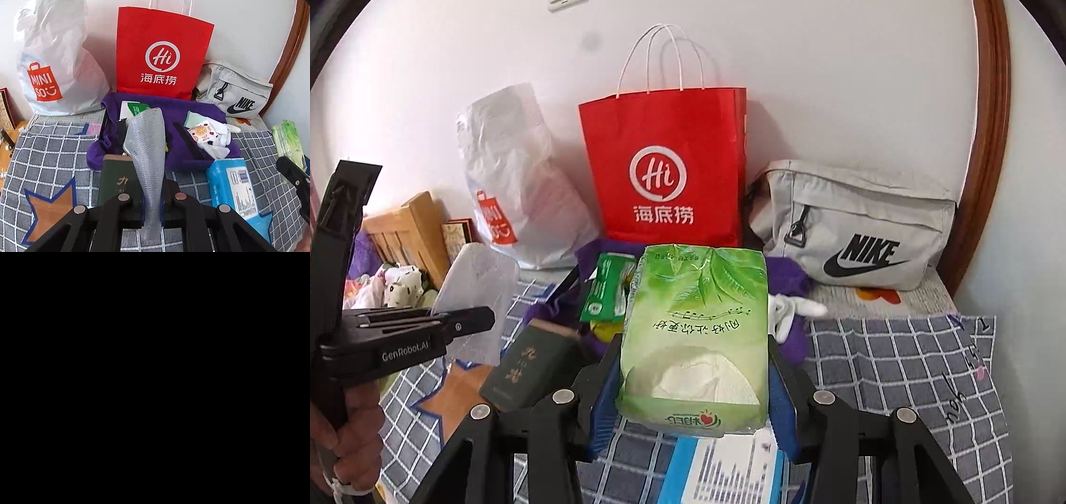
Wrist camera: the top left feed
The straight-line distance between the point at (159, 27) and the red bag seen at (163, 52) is 6.6 centimeters.
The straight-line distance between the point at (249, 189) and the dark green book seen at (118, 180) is 26.0 centimeters.
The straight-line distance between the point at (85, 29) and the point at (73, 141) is 25.6 centimeters.
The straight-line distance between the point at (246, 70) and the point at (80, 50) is 61.8 centimeters.
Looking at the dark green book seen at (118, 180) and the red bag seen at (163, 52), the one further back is the red bag.
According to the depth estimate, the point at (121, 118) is 33.1 centimeters from the camera.
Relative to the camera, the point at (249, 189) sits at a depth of 22.8 centimeters.
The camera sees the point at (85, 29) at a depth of 21.9 centimeters.
